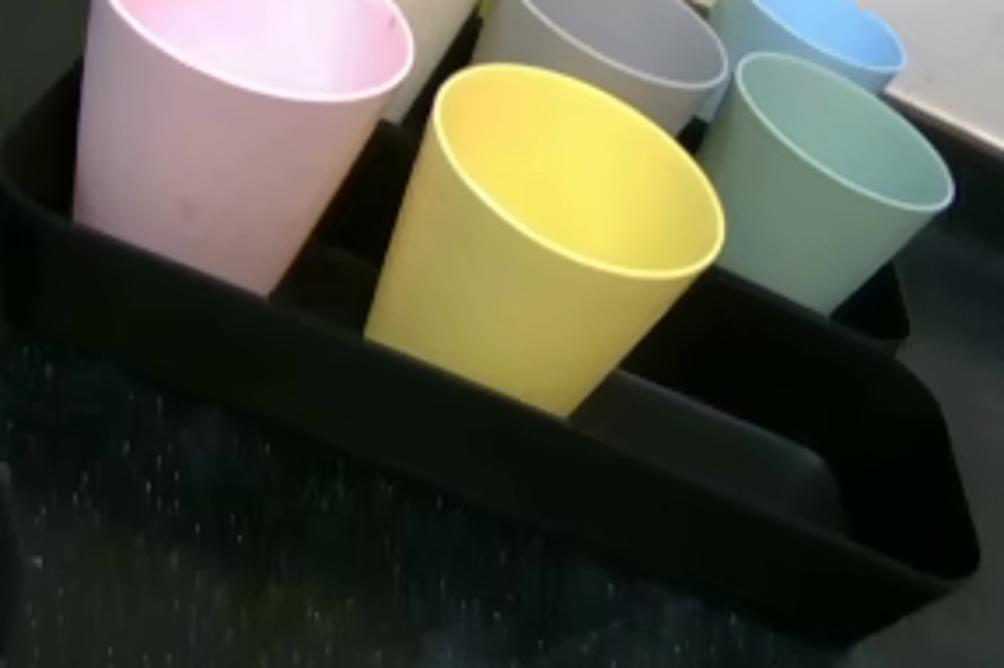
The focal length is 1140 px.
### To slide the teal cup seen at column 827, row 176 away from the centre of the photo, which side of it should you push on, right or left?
left

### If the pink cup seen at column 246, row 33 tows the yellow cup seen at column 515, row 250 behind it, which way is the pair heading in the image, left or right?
left

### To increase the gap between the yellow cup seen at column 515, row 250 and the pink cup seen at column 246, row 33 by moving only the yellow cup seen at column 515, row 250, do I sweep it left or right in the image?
right

